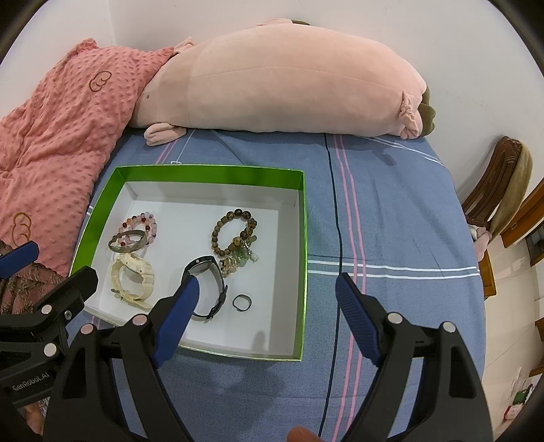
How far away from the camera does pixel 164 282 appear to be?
24.0cm

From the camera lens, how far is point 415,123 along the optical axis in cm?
28.3

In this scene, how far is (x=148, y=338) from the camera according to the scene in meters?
0.064

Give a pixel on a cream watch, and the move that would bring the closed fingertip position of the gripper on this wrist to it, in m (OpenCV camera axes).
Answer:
(133,281), offset (-0.186, 0.044, 0.107)

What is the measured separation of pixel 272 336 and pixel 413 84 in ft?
1.683

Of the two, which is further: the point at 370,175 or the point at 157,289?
the point at 370,175

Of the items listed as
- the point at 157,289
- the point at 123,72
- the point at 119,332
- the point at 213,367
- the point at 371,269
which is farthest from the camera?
the point at 123,72

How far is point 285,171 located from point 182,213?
162 mm

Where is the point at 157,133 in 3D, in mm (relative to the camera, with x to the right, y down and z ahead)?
(-224, -179, 352)

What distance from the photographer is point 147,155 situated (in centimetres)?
36.2

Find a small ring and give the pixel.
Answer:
(241,302)

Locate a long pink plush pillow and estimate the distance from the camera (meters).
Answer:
(282, 78), 0.289 meters

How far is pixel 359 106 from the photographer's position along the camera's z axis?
30.5 centimetres

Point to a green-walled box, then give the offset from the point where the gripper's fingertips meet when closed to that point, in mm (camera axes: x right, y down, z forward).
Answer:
[301, 218], offset (35, -41, 97)

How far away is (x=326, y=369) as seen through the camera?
0.195 m

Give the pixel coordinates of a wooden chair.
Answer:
(496, 190)

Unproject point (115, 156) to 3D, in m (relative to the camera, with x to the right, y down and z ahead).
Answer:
(-0.341, -0.146, 0.356)

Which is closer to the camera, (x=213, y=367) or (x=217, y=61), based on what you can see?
(x=213, y=367)

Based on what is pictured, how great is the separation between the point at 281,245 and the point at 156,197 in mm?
209

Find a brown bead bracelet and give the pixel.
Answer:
[233, 231]

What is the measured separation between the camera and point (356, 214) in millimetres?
304

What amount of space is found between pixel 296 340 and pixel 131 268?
7.94 inches

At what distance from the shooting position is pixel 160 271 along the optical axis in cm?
24.7
